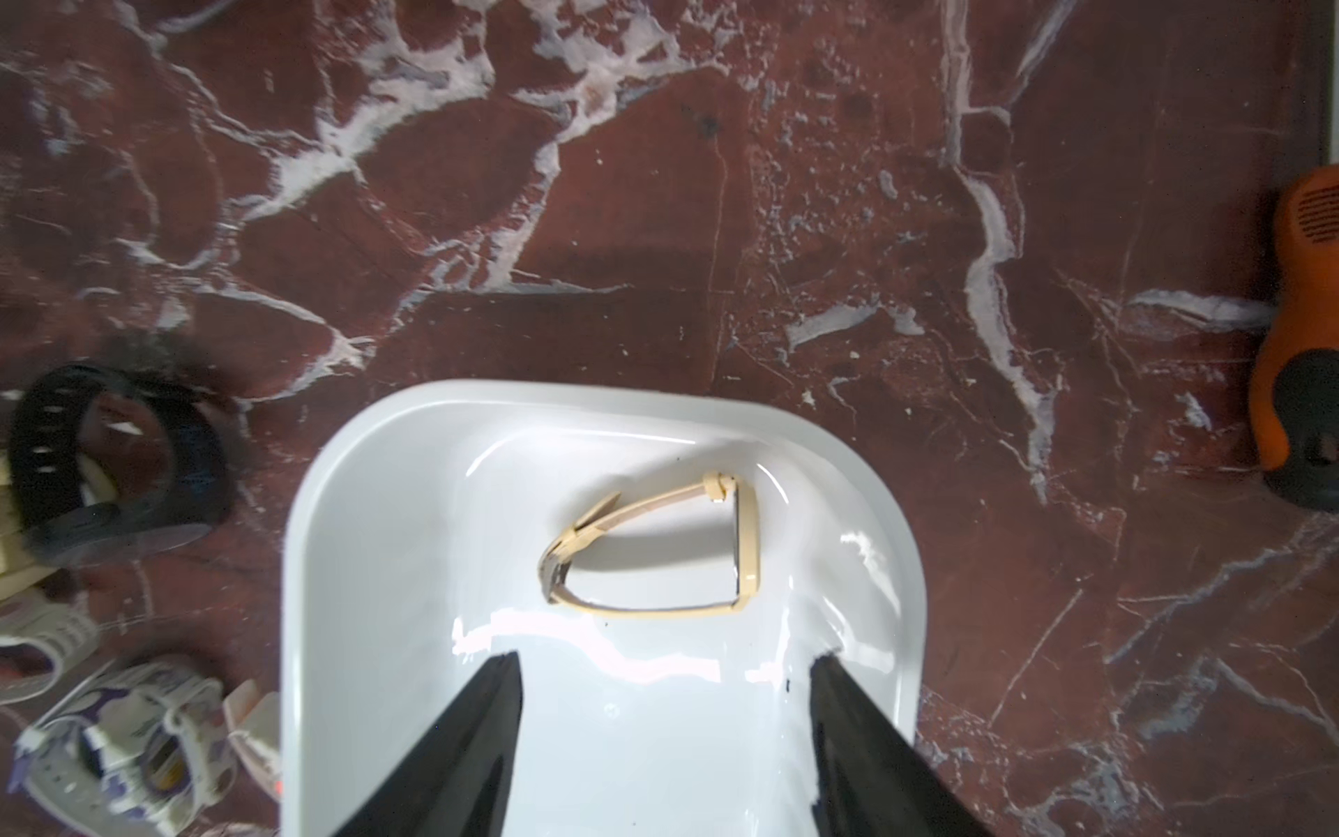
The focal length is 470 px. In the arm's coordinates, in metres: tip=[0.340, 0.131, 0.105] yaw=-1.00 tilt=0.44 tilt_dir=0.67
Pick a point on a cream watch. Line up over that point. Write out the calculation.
Cream watch: pixel (749, 552)
Spot straight below the gripper: (670, 551)
Error right in the image ~ 0.025 m
Error up in the image ~ 0.009 m
Image right, in the arm's axes = (cos(yaw), sin(yaw)) = (cos(-1.00), sin(-1.00)) = (0.540, -0.841)
Image up, in the arm's axes = (-sin(yaw), cos(yaw)) = (0.841, 0.540)
Move = error right * image right + error up * image up = 0.025 * (0.540, -0.841) + 0.009 * (0.841, 0.540) = (0.021, -0.016) m
Goal = tip + move = (0.340, 0.131) + (0.021, -0.016) = (0.361, 0.115) m
Distance to move = sqrt(0.021**2 + (-0.016)**2) = 0.026 m
Lined up before moving (within 0.02 m)? 0.026 >= 0.02, so no
